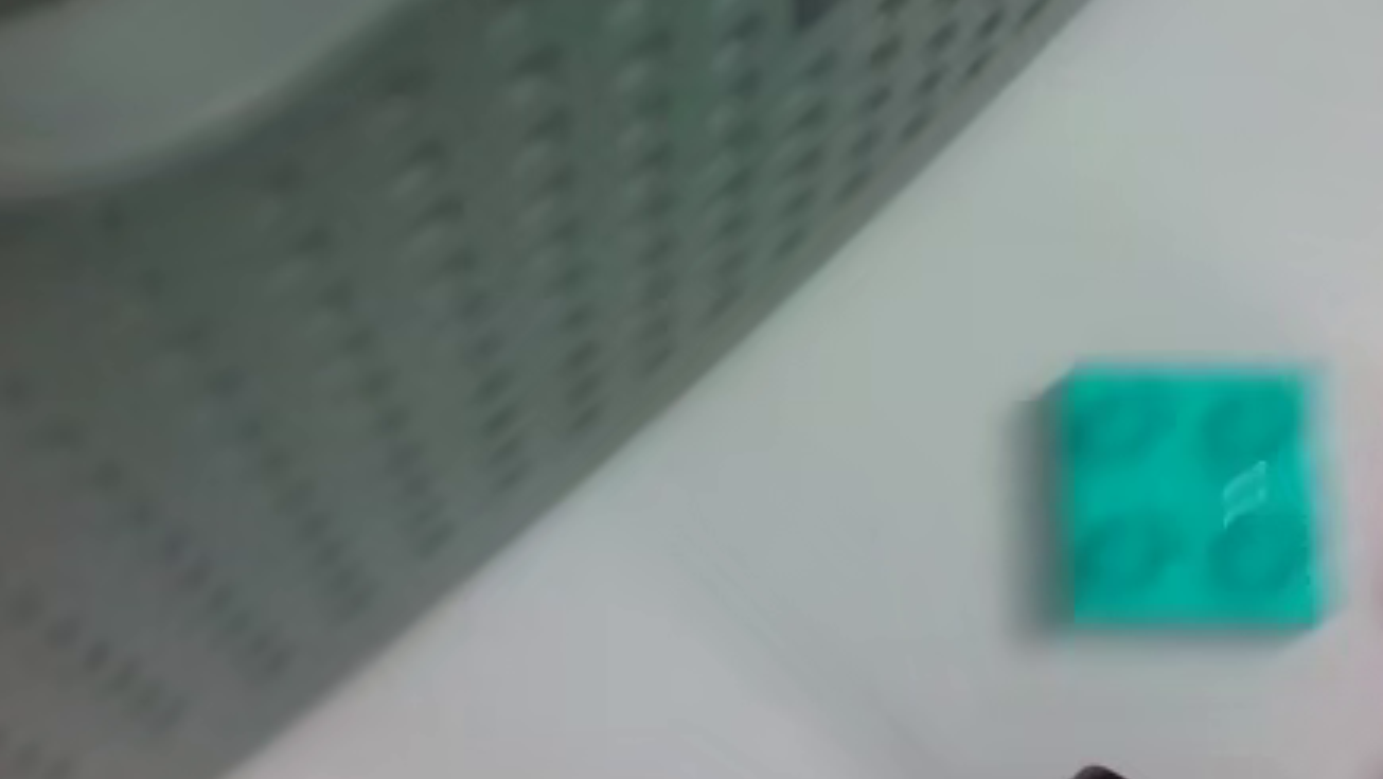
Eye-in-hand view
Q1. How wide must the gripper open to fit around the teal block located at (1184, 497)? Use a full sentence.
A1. Edge to edge, the teal block located at (1184, 497) spans 3.5 centimetres.

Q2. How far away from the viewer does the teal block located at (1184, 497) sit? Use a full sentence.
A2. Along the camera's viewing axis, the teal block located at (1184, 497) is 24.3 centimetres out.

